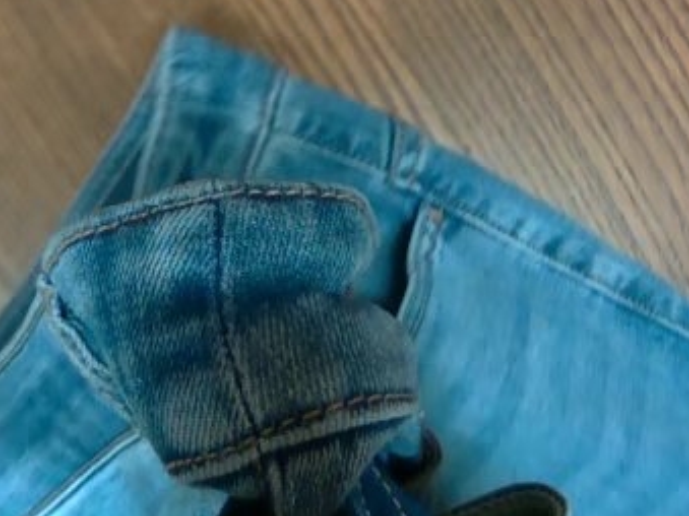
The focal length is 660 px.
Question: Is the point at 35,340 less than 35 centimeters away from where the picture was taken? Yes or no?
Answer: yes

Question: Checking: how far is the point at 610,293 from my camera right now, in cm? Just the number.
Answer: 26.5

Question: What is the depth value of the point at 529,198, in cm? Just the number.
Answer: 25.7

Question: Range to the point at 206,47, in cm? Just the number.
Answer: 23.5

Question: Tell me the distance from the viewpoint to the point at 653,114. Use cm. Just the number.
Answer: 26.0

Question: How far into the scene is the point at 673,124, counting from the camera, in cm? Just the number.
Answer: 26.2

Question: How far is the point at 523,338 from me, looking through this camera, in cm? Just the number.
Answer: 26.3

